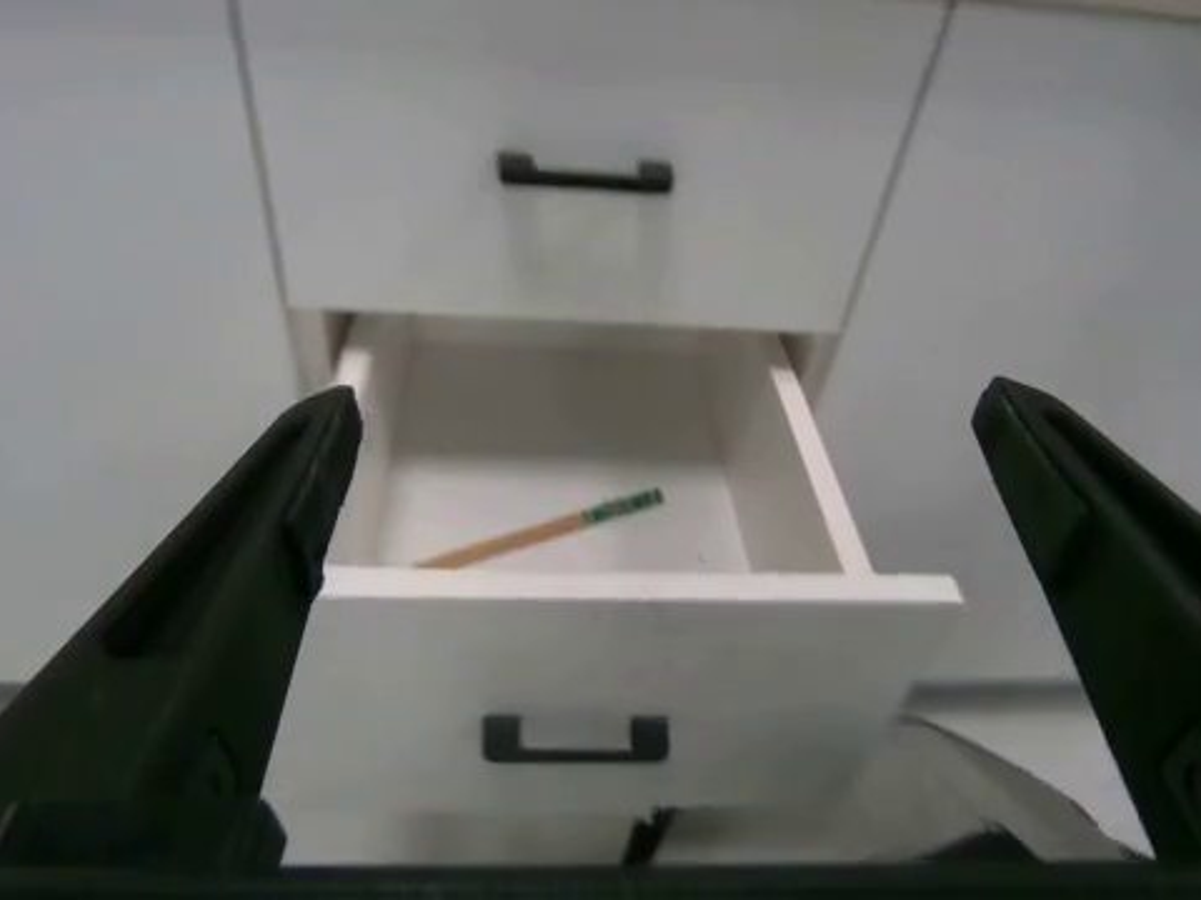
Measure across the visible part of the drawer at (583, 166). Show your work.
Physical size ≈ 36.2 cm
Opposite edges: (268, 166), (889, 166)
Size in pixels = 889 - 268 = 621 px
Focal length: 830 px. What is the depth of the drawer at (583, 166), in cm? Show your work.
Distance from the camera = focal length × physical size / size in pixels = 830 × 36.2 / 621 = 48.4 cm
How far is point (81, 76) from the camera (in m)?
0.423
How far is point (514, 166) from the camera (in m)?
0.458
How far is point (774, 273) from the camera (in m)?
0.539
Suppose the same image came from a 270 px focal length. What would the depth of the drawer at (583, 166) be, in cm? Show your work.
Distance from the camera = focal length × physical size / size in pixels = 270 × 36.2 / 621 = 15.7 cm
